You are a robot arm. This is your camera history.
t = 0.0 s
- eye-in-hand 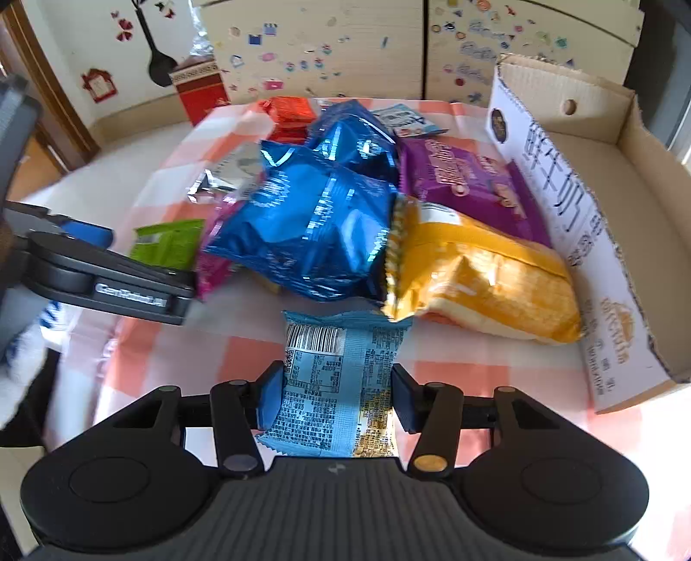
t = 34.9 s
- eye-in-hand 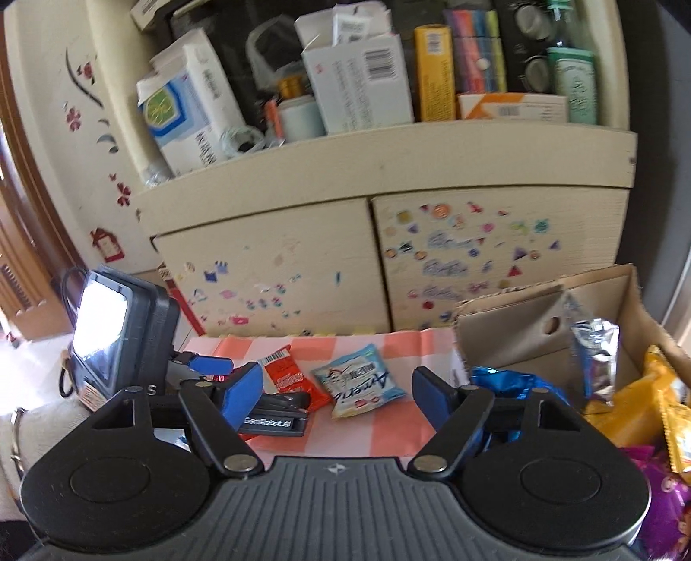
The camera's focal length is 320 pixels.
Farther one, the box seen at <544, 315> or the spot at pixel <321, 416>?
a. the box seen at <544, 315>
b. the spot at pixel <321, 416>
b
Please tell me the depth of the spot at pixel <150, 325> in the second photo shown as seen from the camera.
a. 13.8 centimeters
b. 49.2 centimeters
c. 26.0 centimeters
a
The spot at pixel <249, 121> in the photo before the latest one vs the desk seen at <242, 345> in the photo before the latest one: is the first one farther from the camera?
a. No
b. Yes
b
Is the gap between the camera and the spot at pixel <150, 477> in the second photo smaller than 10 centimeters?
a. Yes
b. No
a
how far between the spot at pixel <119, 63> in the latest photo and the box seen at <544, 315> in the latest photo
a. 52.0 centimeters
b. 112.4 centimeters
a
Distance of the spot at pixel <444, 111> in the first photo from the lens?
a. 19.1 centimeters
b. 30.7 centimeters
b
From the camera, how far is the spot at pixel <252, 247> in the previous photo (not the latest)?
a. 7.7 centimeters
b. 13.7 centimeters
b
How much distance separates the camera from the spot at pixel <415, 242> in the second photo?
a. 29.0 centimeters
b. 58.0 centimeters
a
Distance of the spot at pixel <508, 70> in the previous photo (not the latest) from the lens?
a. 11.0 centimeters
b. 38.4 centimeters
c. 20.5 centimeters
c
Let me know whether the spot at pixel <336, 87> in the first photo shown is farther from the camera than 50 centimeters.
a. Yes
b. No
b
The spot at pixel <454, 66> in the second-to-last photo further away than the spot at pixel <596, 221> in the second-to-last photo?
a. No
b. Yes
b
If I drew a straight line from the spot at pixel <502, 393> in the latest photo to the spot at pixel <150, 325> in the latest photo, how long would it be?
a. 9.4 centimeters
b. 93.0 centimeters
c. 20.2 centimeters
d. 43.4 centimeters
c
